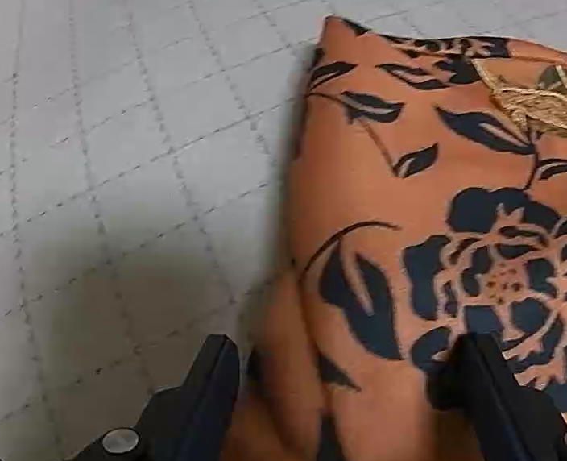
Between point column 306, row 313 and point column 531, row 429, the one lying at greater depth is point column 306, row 313.
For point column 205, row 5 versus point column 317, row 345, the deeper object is point column 205, row 5.
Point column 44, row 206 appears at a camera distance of 17.8 cm.
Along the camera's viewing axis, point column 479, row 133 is 17.2 cm out.
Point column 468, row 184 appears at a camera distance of 15.4 cm.
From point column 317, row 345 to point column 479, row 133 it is 10.3 cm.
